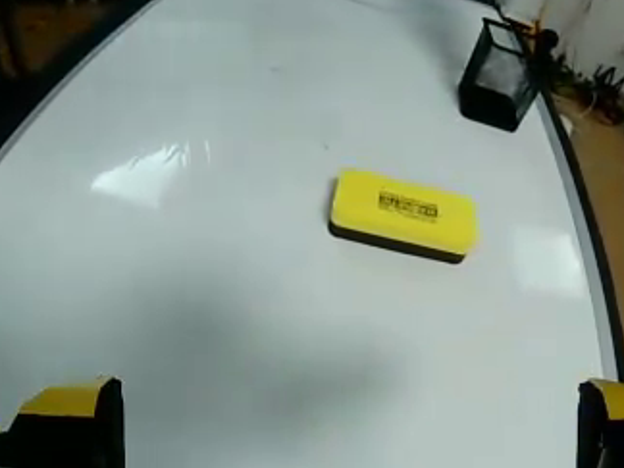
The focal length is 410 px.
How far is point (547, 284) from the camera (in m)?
0.310
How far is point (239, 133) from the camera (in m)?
0.353
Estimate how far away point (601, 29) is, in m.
2.186
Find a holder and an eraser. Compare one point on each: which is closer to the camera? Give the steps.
Holder: at (499, 78), depth ~ 39.1 cm
Eraser: at (399, 216), depth ~ 29.0 cm
Comparison: 29.0 < 39.1
Answer: eraser
